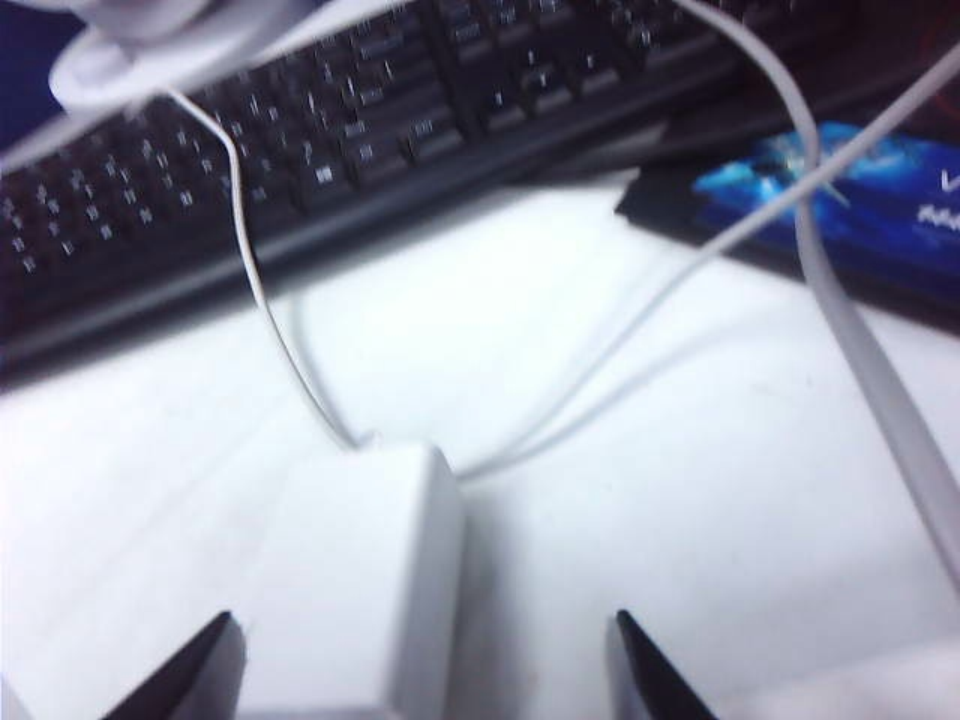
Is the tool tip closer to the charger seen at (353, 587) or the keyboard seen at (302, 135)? The charger
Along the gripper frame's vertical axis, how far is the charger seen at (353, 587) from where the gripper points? Down by 0.040 m
